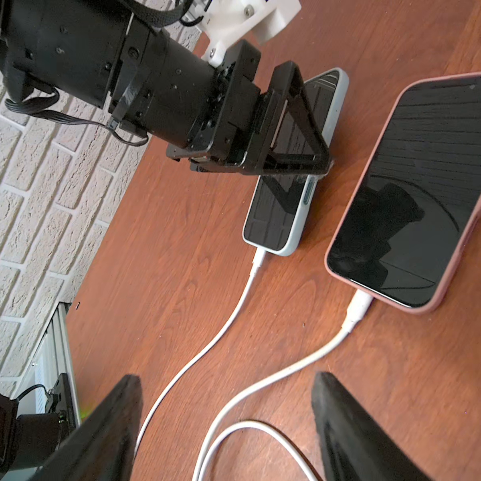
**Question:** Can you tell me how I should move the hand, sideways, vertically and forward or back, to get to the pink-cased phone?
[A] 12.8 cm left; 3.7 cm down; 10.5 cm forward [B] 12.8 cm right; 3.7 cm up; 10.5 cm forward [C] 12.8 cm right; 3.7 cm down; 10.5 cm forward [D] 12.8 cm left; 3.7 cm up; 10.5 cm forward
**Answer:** [B] 12.8 cm right; 3.7 cm up; 10.5 cm forward

